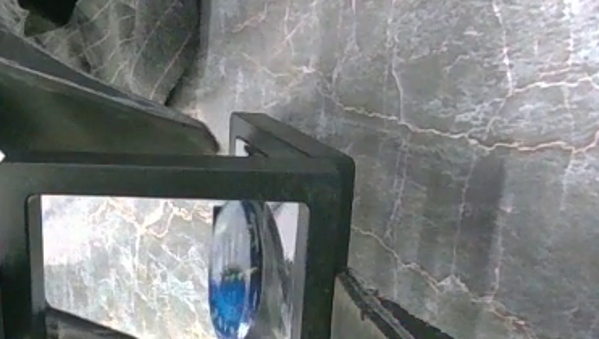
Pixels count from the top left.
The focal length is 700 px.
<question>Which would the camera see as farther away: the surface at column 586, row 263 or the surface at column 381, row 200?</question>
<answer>surface at column 381, row 200</answer>
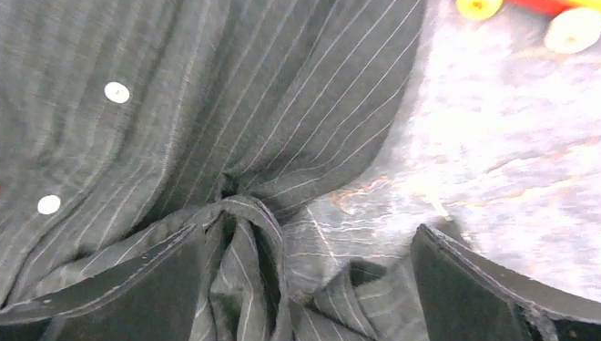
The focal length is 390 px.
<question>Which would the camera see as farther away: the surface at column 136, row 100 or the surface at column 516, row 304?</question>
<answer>surface at column 136, row 100</answer>
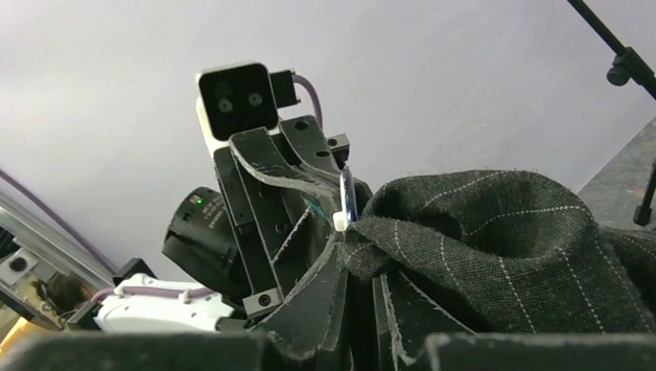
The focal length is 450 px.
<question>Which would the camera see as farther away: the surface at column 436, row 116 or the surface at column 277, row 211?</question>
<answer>surface at column 436, row 116</answer>
